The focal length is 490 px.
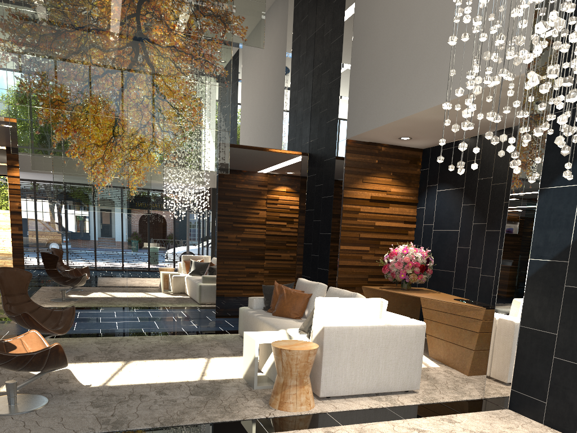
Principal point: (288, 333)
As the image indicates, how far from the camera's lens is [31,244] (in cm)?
699

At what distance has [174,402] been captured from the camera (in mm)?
3977

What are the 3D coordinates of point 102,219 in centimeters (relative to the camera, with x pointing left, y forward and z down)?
(277, 725, -170)

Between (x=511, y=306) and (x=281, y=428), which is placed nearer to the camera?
(x=281, y=428)

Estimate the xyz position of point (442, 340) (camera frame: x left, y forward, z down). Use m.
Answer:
(-1.83, 5.76, 0.09)

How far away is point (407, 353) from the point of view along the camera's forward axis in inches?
174

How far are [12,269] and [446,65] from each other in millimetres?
5039

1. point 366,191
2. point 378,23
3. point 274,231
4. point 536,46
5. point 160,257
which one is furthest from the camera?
point 274,231

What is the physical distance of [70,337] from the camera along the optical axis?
6.21m

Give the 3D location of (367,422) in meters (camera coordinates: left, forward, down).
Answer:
(-0.61, 3.79, 0.69)

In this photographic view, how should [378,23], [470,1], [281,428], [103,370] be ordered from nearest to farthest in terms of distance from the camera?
[470,1], [281,428], [103,370], [378,23]

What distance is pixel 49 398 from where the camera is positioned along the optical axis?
12.9 feet

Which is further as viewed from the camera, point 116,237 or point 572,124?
point 116,237

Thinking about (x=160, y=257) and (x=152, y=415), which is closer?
(x=152, y=415)

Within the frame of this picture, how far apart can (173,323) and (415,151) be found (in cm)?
451

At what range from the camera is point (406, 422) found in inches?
150

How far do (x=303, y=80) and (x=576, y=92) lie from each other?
6.59 m

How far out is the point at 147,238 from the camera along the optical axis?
753 centimetres

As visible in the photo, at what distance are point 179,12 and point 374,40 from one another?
99.8 inches

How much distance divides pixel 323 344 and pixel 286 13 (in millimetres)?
6187

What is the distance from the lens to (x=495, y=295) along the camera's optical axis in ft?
19.9

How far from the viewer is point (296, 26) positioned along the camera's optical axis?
7.69 m

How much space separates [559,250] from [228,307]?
6595 millimetres
